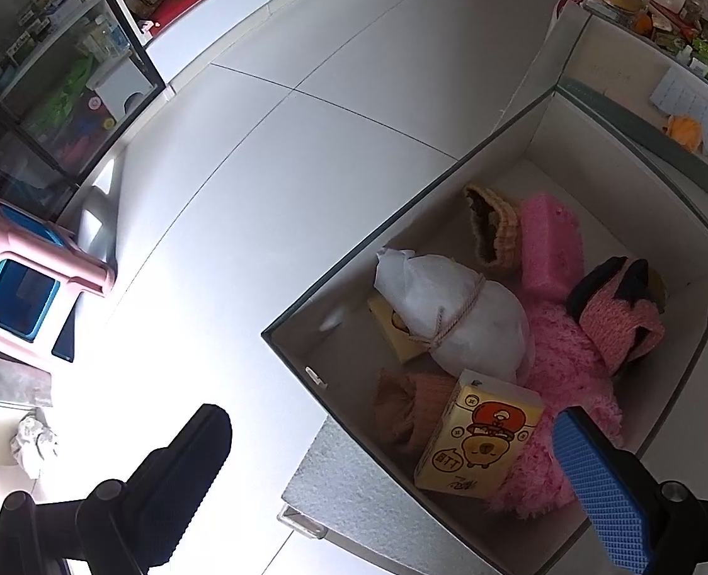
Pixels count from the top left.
* **more remote of the spot at (193, 0) and the spot at (460, 16):** spot at (460, 16)
* **depth of the spot at (459, 521) (centimeters):** 23.6
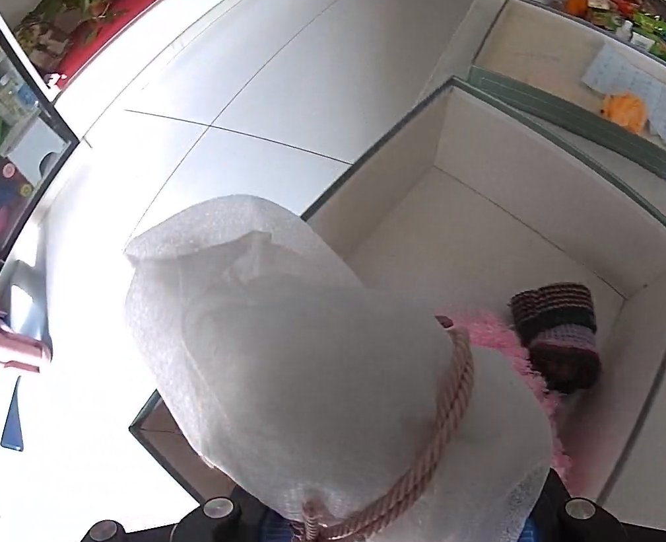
* **more remote of the spot at (173, 206) and the spot at (578, 65):** spot at (173, 206)
* **depth of the spot at (206, 540) (centimeters):** 6.4
